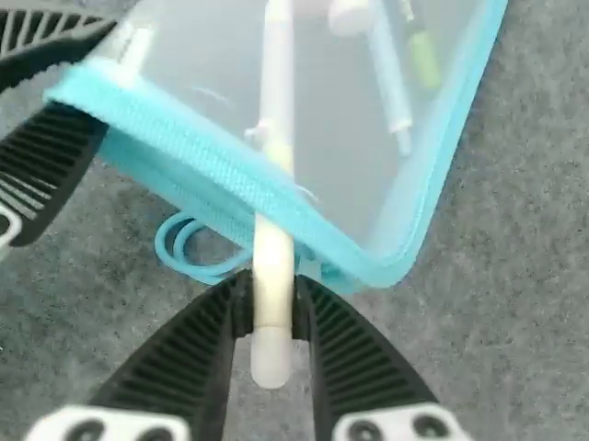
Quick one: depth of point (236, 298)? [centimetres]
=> 11.8 centimetres
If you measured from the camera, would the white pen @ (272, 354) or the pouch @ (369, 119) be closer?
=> The white pen
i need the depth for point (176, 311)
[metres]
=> 0.249 metres
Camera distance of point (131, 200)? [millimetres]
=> 236 millimetres
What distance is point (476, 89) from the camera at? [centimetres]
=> 23.9 centimetres
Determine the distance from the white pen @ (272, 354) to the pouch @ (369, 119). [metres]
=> 0.146 metres
